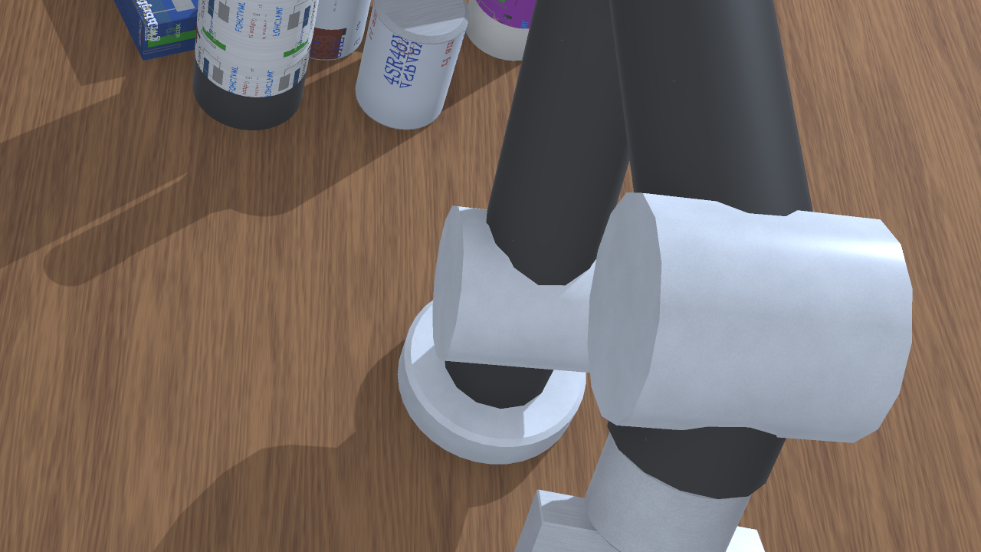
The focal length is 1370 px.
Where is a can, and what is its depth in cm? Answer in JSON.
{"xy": [410, 60], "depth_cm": 104.6}
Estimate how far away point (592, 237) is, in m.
0.84
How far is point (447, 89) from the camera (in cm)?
110.6
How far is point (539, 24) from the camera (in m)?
0.78
